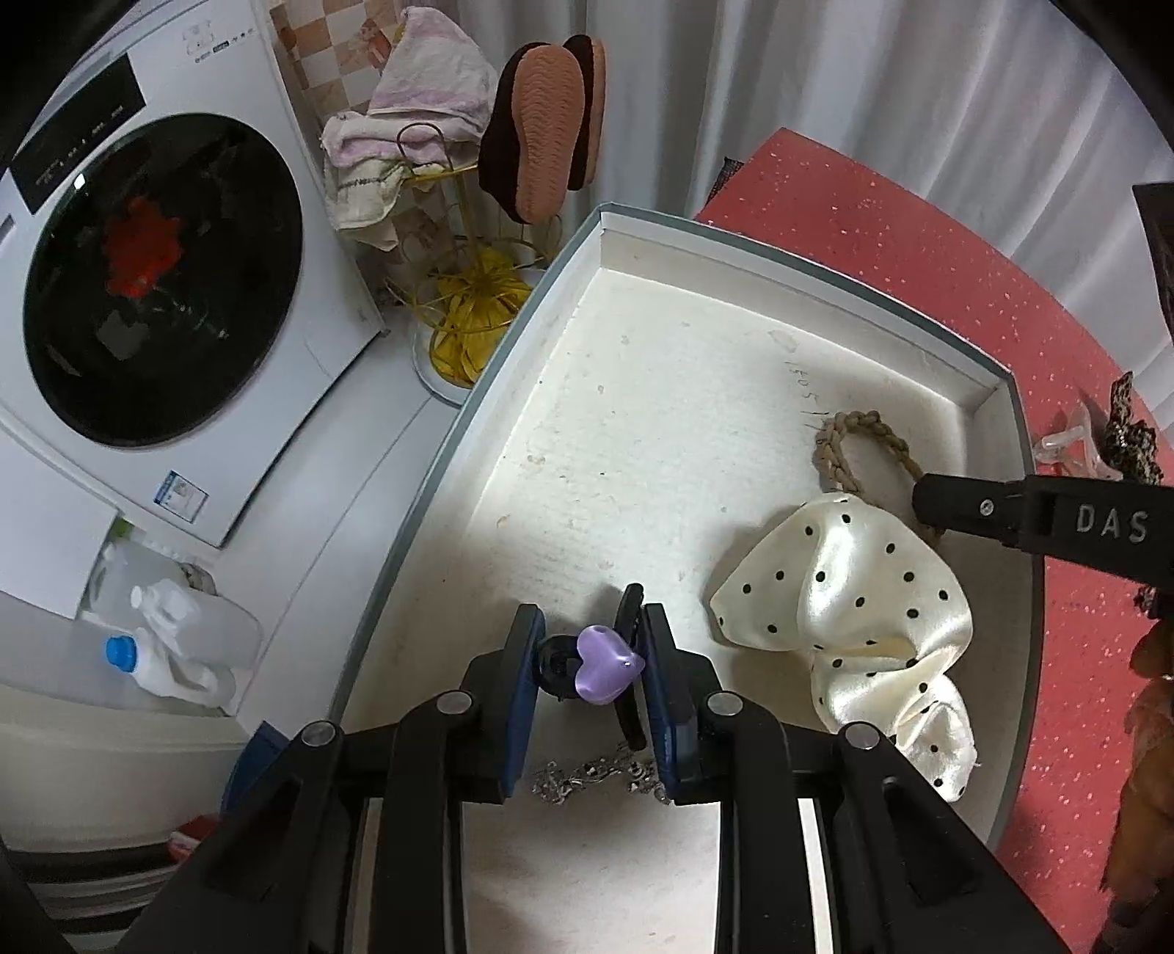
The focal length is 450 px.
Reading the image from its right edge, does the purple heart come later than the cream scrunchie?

yes

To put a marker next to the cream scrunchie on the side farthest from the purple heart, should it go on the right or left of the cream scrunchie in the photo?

right

